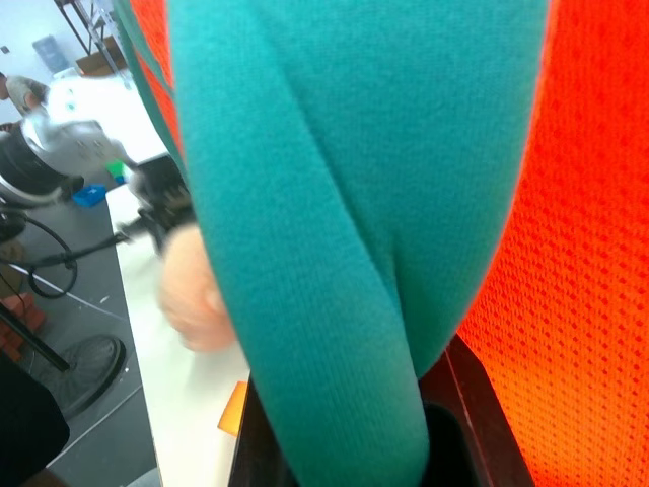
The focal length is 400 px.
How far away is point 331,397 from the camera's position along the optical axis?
0.052 metres

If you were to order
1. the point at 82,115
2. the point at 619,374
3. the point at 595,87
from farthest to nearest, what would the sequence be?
1. the point at 82,115
2. the point at 619,374
3. the point at 595,87

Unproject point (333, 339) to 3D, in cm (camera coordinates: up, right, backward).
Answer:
(-1.2, 0.2, -5.0)

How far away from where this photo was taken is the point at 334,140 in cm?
5.3

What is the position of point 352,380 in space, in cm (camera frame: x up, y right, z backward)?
(-1.8, 0.4, -5.1)

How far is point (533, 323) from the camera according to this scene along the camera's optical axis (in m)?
0.115

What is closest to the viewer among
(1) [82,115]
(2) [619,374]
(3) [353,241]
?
(3) [353,241]

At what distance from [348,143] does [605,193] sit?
0.222 feet

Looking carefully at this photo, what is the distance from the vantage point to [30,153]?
28.5 centimetres

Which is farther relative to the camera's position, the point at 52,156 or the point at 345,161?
the point at 52,156

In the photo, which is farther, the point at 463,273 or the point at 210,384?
the point at 210,384

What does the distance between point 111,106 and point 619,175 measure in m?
0.286

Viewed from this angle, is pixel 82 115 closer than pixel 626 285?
No

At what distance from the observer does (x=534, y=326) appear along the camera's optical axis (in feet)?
0.380

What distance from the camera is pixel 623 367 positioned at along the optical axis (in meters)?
0.109

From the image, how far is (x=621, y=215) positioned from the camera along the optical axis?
0.088 m

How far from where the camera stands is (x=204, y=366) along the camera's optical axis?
0.332 metres

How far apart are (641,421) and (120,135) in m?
0.304

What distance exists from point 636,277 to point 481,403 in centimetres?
6.5

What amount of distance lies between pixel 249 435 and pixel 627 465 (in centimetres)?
14.0

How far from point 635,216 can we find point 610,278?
19 millimetres

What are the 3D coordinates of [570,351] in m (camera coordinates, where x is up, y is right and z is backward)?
(-0.033, 0.078, -0.122)

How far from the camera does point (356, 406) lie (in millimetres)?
52
